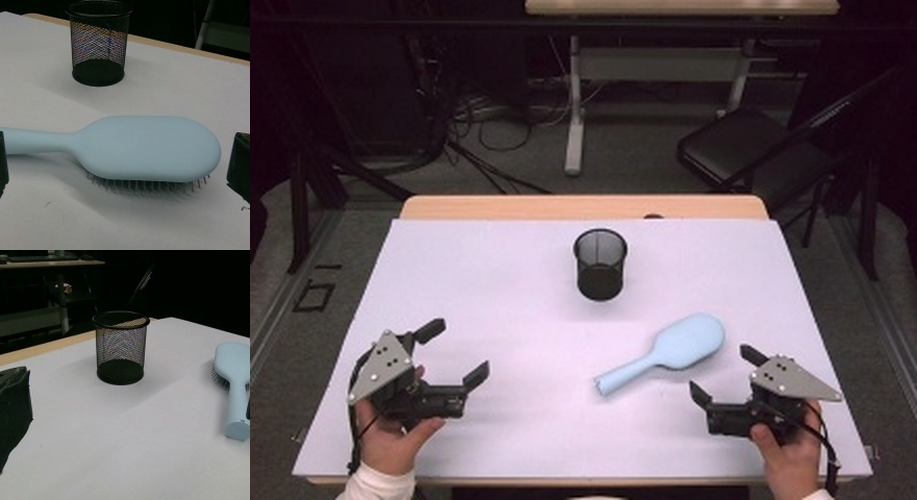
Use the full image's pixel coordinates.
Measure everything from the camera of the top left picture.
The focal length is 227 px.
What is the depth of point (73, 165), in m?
0.217
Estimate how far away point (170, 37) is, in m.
1.764
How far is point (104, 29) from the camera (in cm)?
28.0
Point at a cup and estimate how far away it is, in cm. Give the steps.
Pixel: (99, 42)
Endpoints: (71, 43), (126, 43)
Apparent size = 126 - 71 = 55 px
Actual size: about 7.5 cm
Depth = focal length * actual size / apparent size = 227 * 7.5 / 55 = 31.0 cm
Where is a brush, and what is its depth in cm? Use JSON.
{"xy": [126, 145], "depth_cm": 17.9}
